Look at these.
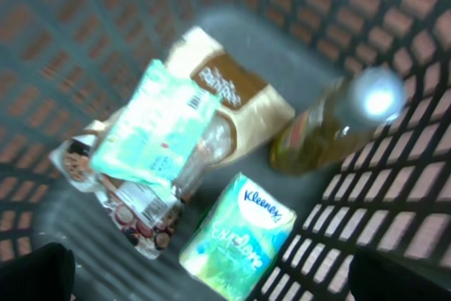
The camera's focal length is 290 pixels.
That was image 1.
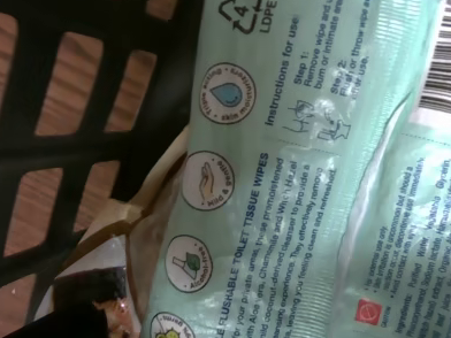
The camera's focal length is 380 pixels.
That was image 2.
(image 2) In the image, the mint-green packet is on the right.
